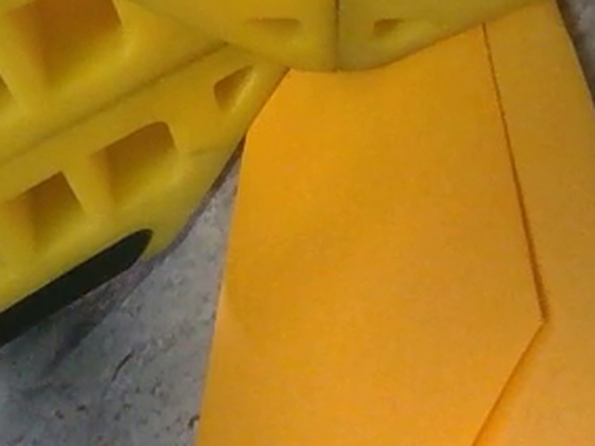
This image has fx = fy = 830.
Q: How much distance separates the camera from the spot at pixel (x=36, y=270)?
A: 4.0 inches
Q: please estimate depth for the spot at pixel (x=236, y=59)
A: 3.9 inches
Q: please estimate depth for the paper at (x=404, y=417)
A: 2.9 inches
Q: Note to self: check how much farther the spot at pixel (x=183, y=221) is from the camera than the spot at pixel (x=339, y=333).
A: 1.1 inches
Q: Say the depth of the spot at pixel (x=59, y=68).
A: 3.5 inches
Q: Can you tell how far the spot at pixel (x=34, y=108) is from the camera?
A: 3.4 inches
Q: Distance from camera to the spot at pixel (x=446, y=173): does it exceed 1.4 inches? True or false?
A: true
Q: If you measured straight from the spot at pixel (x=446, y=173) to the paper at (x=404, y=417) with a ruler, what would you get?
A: 0.9 inches
